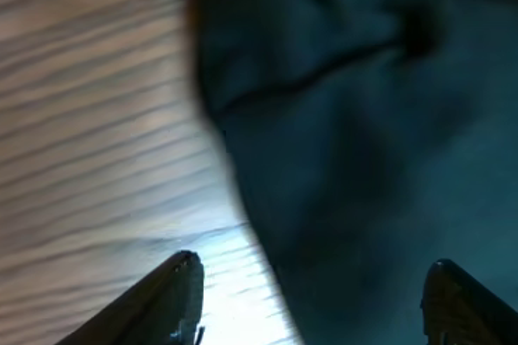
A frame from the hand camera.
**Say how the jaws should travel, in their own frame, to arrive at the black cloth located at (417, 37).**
3.7 centimetres right; 2.4 centimetres up; 9.2 centimetres forward.

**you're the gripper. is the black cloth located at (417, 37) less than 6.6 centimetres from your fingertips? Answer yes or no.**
No.

